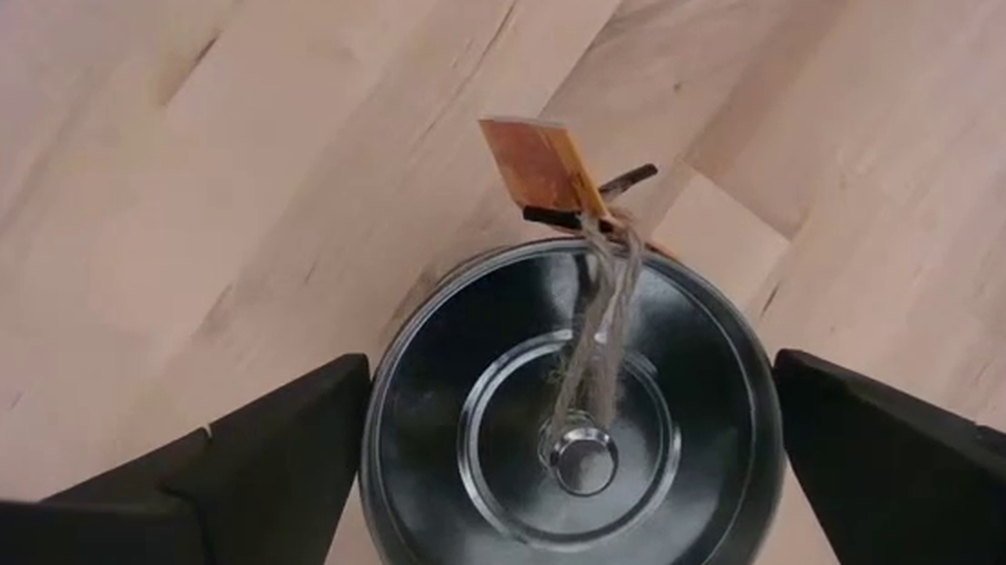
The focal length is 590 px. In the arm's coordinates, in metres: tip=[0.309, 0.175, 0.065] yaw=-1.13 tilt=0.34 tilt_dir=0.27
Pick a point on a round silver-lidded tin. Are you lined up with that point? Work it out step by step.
Round silver-lidded tin: pixel (592, 511)
Going straight down, the gripper lands at: (575, 377)
Gap right in the image ≈ 0.002 m
Gap up in the image ≈ -0.022 m
Image right, in the arm's axes = (cos(yaw), sin(yaw)) = (cos(-1.13), sin(-1.13)) = (0.427, -0.904)
Image up, in the arm's axes = (-sin(yaw), cos(yaw)) = (0.904, 0.427)
Move = gap right × image right + gap up × image up = 0.002 × (0.427, -0.904) + (-0.022) × (0.904, 0.427) = (-0.019, -0.011) m
New position = tip + move = (0.309, 0.175) + (-0.019, -0.011) = (0.290, 0.164) m
Distance to move = √((-0.019)² + (-0.011)²) = 0.022 m
Lined up (within 0.02 m)? 0.022 ≥ 0.02, so no
